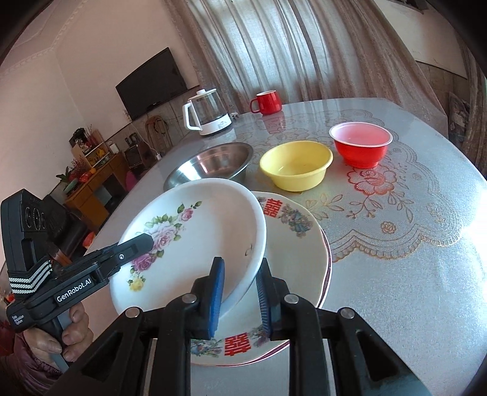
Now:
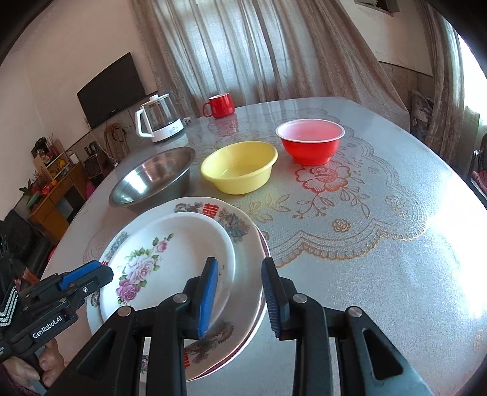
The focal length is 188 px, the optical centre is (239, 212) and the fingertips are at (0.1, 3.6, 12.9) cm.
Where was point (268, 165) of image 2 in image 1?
[325, 166]
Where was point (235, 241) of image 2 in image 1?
[298, 235]
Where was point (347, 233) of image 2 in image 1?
[393, 235]
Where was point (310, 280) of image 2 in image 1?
[359, 275]
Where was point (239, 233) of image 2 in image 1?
[302, 228]
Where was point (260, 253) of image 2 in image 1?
[322, 248]
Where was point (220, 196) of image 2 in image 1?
[277, 192]
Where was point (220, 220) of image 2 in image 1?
[283, 215]
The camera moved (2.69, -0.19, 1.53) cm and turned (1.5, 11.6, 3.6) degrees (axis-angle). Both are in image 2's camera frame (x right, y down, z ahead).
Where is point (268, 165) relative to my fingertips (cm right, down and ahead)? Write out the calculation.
Match in image 1: (325, 166)
Lens distortion: too large to triangulate
Depth by eye ≈ 23.3 cm
Right of the camera ≈ 3.8 cm
Down from the camera ≈ -6.1 cm
Offset = (right, down, depth) - fingertips = (3.8, -6.1, 23.3) - (0.1, 3.6, 12.9) = (3.7, -9.7, 10.4) cm
Would the fingertips close on that exact spot? no
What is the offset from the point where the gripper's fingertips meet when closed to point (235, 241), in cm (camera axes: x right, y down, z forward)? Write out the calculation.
Match in image 1: (298, 235)
Lens distortion: too large to triangulate
Depth by eye ≈ 16.3 cm
Right of the camera = (x - centre x) · depth / focal length = (235 - 239) · 16.3 / 188 = -0.3 cm
Down from the camera = (y - centre y) · depth / focal length = (241 - 212) · 16.3 / 188 = 2.5 cm
Offset = (right, down, depth) - fingertips = (-0.3, 2.5, 16.3) - (0.1, 3.6, 12.9) = (-0.4, -1.1, 3.4) cm
Would the fingertips close on that exact spot? no
